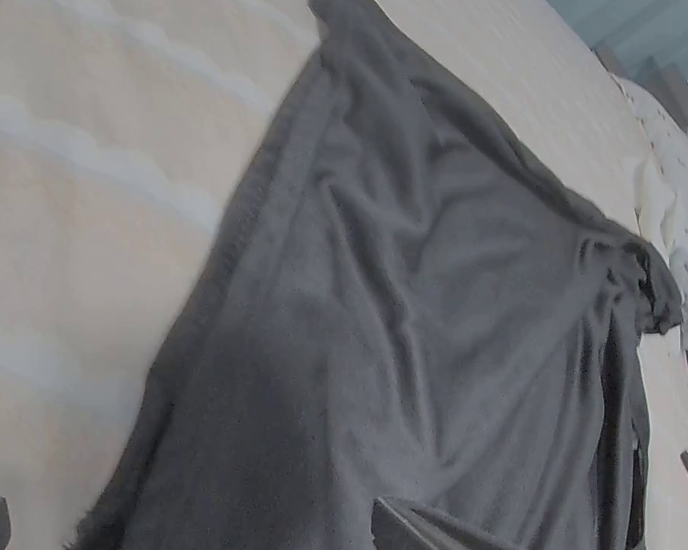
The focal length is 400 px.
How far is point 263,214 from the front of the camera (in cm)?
15.6

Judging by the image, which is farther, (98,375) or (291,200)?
(291,200)

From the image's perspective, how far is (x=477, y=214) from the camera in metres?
0.26

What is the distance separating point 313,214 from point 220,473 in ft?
0.36

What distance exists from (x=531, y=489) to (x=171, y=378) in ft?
0.69

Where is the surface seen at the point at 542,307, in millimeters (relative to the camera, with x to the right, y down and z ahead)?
(139, 20, 282)

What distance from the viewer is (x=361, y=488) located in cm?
13.8

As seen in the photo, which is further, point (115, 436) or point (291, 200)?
point (291, 200)

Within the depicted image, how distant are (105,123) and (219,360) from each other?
0.332ft

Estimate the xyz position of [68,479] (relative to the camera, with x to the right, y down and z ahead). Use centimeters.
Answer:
(-7.5, 6.0, 8.6)

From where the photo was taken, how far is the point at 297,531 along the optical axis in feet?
0.40

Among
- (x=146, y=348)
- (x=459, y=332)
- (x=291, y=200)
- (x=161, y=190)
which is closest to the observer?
(x=146, y=348)

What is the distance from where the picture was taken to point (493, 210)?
0.27m

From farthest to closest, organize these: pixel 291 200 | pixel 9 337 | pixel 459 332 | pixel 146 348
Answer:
pixel 459 332
pixel 291 200
pixel 146 348
pixel 9 337

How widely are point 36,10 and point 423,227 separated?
0.691 feet

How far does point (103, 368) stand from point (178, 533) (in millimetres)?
58

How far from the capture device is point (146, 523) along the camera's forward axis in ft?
0.31

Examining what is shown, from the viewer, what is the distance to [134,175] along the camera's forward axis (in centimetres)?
13.0

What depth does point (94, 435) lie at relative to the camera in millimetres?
95

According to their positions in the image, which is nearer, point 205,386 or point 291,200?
point 205,386

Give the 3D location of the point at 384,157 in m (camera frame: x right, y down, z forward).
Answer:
(0.023, -0.060, 0.212)

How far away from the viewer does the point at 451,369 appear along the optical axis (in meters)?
0.20

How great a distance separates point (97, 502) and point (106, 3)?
0.706 ft
